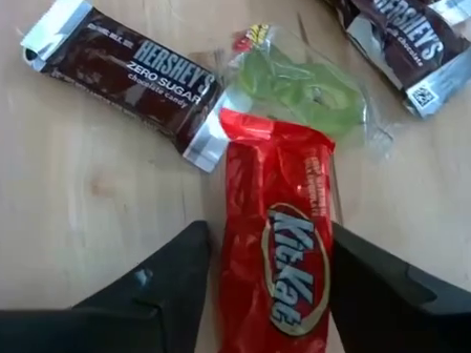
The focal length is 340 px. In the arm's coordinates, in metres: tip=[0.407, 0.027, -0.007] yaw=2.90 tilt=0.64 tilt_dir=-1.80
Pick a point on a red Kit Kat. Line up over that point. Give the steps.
Red Kit Kat: at (283, 247)
Going straight down, the gripper lands at: (270, 239)
Offset right in the image ≈ 0.001 m
Offset up in the image ≈ -0.005 m
Image right, in the arm's axes = (cos(yaw), sin(yaw)) = (cos(2.90), sin(2.90)) = (-0.971, 0.239)
Image up, in the arm's axes = (-sin(yaw), cos(yaw)) = (-0.239, -0.971)
Move = offset right * image right + offset up * image up = 0.001 * (-0.971, 0.239) + (-0.005) * (-0.239, -0.971) = (0.000, 0.005) m
Target = tip + move = (0.407, 0.027) + (0.000, 0.005) = (0.407, 0.032) m
Distance to move = sqrt(0.000^2 + 0.005^2) = 0.005 m
Lined up to begin with (within 0.02 m)? 0.005 < 0.02, so yes
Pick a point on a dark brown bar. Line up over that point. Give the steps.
Dark brown bar: at (129, 79)
Going straight down, the gripper lands at: (270, 239)
Offset right in the image ≈ -0.047 m
Offset up in the image ≈ 0.051 m
Image right, in the arm's axes = (cos(yaw), sin(yaw)) = (cos(2.90), sin(2.90)) = (-0.971, 0.239)
Image up, in the arm's axes = (-sin(yaw), cos(yaw)) = (-0.239, -0.971)
Move = offset right * image right + offset up * image up = -0.047 * (-0.971, 0.239) + 0.051 * (-0.239, -0.971) = (0.033, -0.061) m
Target = tip + move = (0.407, 0.027) + (0.033, -0.061) = (0.440, -0.034) m
Distance to move = sqrt(0.033^2 + (-0.061)^2) = 0.069 m
Lined up to begin with (within 0.02 m)? 0.069 >= 0.02, so no
